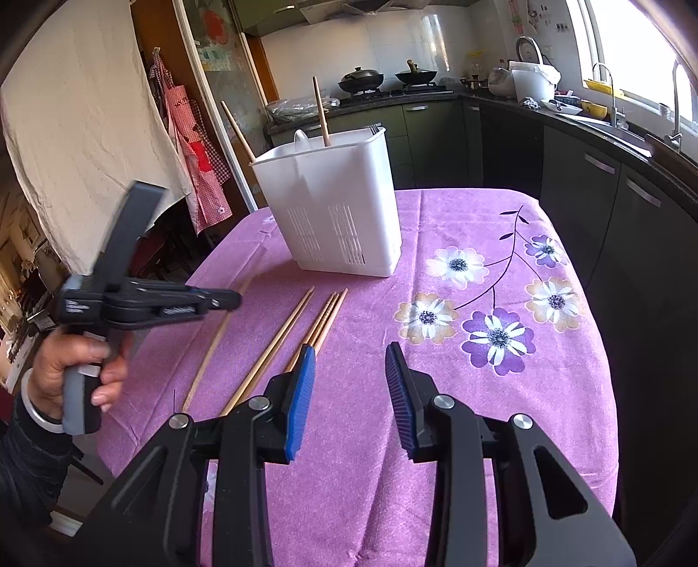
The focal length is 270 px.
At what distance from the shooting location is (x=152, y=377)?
278 mm

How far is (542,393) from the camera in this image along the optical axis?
16.3 centimetres

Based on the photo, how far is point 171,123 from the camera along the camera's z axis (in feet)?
2.94

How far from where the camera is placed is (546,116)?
59.8 cm

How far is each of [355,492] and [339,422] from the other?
2.42 inches

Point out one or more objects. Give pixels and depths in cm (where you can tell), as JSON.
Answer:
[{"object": "chopstick", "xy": [210, 350], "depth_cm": 29.3}, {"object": "holder", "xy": [336, 210], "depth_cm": 26.2}, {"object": "pink cloth", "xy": [480, 371], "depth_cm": 19.7}, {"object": "sink", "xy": [617, 131]}]

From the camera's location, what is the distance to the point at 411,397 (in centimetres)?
8.2

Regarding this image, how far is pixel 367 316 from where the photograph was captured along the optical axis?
0.27 meters

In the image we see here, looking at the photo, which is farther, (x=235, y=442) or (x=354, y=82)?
(x=354, y=82)

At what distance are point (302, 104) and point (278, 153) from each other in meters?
1.58

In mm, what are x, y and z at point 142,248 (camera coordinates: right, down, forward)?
(-1362, -263, 1400)

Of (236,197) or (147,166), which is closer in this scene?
(147,166)

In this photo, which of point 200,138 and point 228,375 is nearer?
point 228,375

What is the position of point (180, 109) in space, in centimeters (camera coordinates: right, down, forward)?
(-78.3, -84.3, 87.5)

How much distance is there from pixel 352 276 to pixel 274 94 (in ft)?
7.04

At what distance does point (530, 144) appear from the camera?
0.78 meters

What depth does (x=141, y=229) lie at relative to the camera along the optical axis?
145 mm

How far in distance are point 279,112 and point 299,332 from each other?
174.1cm
